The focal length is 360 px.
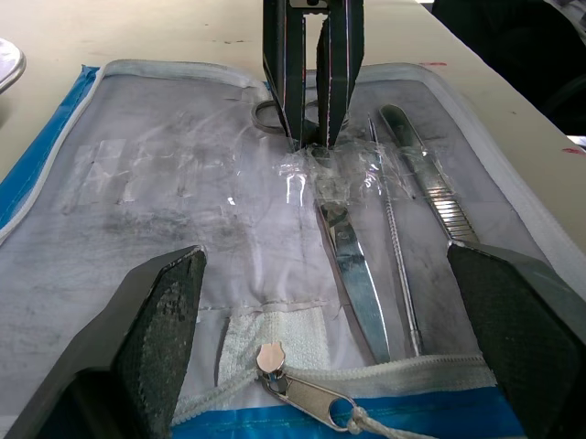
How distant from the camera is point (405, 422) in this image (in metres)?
0.074

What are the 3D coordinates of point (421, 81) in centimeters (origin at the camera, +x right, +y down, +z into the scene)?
(6.7, -7.1, 18.4)

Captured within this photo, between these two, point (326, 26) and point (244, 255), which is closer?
point (244, 255)

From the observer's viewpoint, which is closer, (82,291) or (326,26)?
(82,291)

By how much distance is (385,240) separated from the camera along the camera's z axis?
109mm

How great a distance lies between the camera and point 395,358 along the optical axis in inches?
3.28

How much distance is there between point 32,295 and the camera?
0.297 ft

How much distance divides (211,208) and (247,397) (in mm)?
60

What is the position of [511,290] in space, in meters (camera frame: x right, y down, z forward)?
(0.044, 0.014, 0.071)

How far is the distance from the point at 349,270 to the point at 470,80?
0.163 m

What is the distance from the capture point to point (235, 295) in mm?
96

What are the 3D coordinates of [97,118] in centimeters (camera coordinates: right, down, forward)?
(-8.2, -4.3, 15.2)

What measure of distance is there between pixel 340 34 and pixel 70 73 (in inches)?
6.10

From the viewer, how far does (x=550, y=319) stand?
0.198ft

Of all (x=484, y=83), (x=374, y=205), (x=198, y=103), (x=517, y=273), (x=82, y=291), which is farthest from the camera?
(x=484, y=83)

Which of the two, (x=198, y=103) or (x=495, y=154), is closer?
(x=495, y=154)

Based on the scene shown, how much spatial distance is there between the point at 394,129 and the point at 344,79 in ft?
0.104

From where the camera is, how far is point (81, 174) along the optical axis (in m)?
0.126

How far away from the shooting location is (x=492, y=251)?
0.272ft

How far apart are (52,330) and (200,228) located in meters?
0.046

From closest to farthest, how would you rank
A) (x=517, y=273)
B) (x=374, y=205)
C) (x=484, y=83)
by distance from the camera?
1. (x=517, y=273)
2. (x=374, y=205)
3. (x=484, y=83)

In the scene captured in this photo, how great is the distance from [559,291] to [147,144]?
136 mm

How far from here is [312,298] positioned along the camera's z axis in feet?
0.313
